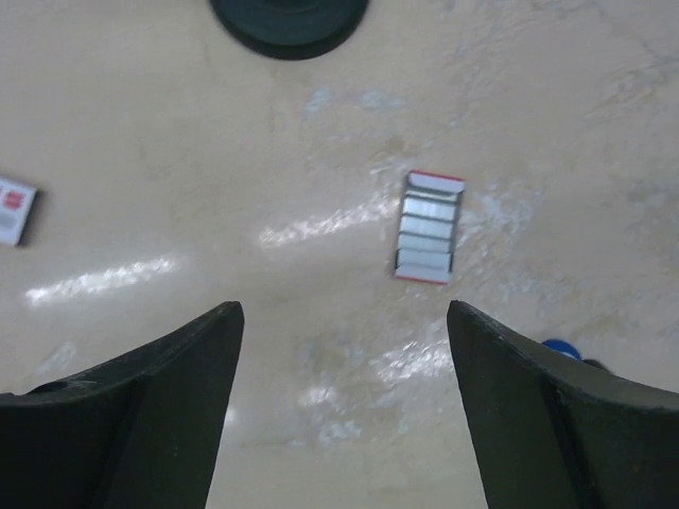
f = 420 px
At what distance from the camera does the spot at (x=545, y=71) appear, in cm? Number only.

29.9

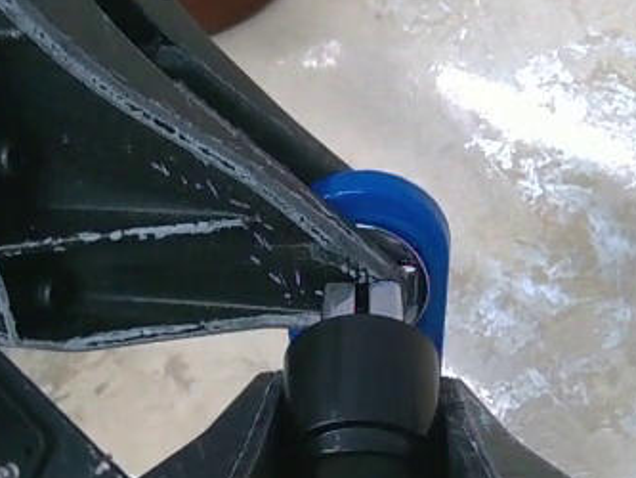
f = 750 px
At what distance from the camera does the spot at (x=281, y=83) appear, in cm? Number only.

40.3

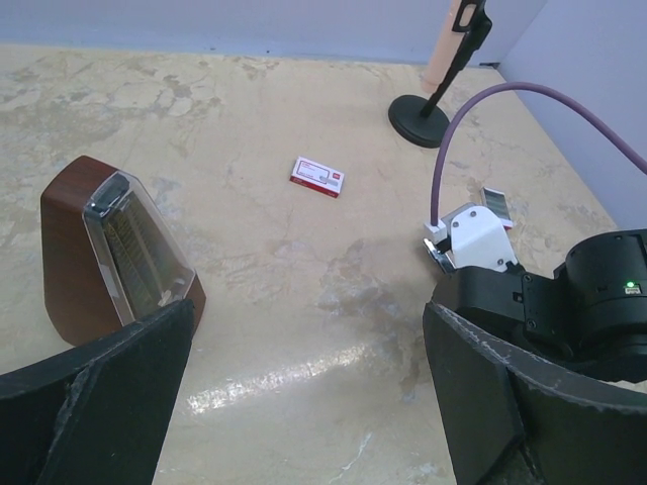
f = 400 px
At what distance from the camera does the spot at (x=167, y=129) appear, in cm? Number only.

50.4

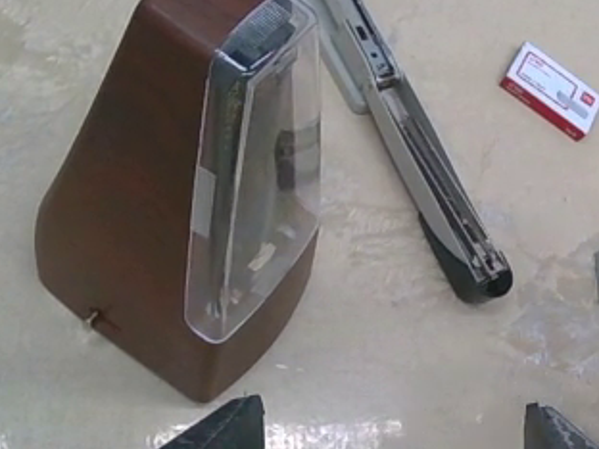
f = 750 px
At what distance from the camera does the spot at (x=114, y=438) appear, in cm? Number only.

35.0

